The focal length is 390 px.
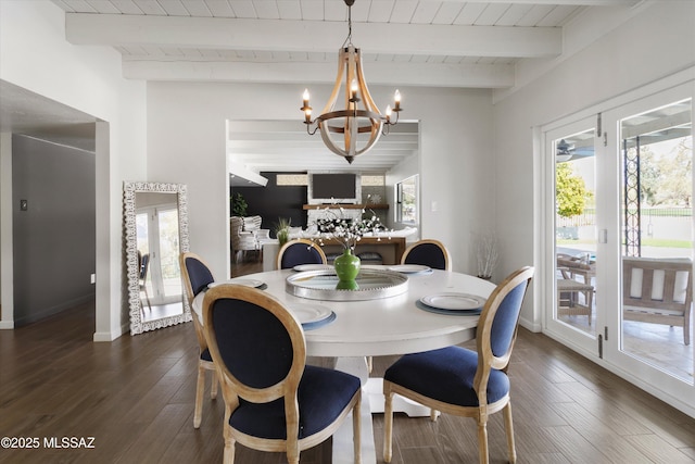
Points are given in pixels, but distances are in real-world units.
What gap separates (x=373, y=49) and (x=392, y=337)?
8.55 ft

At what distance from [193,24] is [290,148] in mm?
4628

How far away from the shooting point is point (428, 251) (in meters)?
3.04

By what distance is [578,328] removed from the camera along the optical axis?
3279mm

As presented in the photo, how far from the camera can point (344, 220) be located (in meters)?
2.12

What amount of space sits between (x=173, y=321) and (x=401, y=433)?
2.93 metres

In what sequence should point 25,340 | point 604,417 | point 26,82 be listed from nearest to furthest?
point 604,417 < point 26,82 < point 25,340

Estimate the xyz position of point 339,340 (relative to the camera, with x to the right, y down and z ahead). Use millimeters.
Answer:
(-27, 358, 1278)

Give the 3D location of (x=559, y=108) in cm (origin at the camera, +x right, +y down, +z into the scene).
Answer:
(183, -107, 334)

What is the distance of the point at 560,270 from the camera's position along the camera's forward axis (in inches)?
140

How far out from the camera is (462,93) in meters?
4.42

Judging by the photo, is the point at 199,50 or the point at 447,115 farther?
the point at 447,115

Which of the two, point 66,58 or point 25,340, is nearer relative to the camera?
point 66,58

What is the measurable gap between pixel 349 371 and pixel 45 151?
452 cm

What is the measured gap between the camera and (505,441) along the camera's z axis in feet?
6.39

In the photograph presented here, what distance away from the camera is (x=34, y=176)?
4320 mm

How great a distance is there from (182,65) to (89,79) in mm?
840

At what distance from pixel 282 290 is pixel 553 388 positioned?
192cm

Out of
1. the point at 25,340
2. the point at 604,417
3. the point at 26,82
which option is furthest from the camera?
the point at 25,340

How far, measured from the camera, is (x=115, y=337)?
143 inches

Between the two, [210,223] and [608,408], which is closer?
[608,408]

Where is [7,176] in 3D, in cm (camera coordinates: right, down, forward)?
(-354, -58, 403)

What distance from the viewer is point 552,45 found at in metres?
3.26
